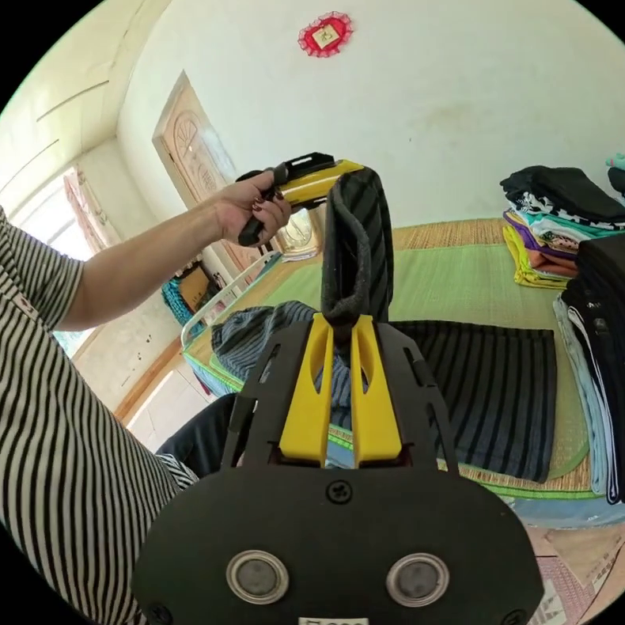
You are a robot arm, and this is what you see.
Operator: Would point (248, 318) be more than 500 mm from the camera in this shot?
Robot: yes
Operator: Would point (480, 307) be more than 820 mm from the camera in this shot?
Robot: no
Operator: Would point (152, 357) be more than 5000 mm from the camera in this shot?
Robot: no
